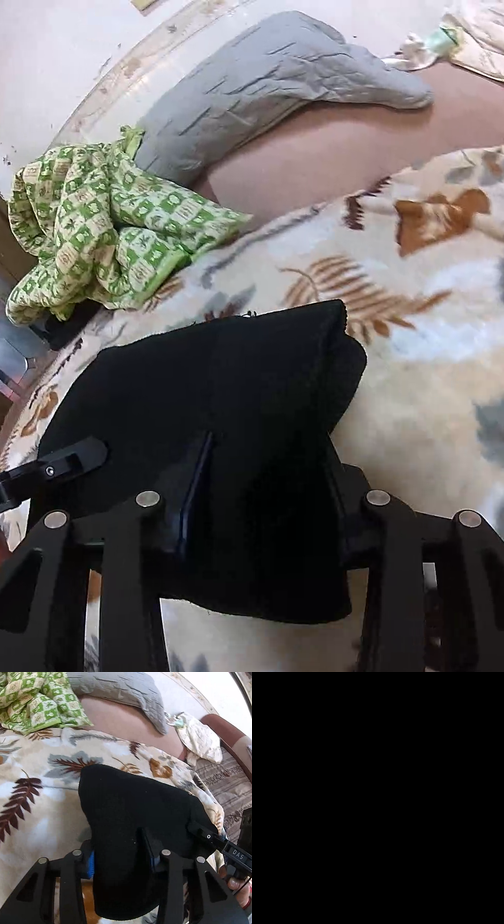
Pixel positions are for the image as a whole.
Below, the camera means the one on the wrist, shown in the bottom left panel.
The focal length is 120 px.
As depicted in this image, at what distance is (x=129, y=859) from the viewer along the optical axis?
0.094m

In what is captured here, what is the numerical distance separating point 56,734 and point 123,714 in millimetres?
319

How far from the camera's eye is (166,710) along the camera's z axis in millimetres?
658

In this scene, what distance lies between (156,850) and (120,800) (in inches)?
2.43

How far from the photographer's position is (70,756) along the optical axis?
10.52 inches

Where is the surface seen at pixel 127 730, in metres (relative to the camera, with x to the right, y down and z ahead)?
(0.007, -0.320, 0.499)

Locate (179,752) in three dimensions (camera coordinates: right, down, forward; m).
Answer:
(0.336, -0.281, 0.653)

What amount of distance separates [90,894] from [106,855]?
3.63 inches

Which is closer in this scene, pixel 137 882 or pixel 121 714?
pixel 137 882

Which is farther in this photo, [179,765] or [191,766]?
[191,766]

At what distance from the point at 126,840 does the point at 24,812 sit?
16.6 centimetres

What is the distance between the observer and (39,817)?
0.149m

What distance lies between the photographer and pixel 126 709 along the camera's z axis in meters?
0.435

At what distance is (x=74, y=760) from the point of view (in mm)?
268

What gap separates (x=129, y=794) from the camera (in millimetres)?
134

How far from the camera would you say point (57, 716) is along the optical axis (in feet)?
0.904

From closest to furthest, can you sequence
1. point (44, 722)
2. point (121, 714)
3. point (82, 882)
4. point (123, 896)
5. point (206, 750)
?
point (123, 896) → point (82, 882) → point (44, 722) → point (121, 714) → point (206, 750)
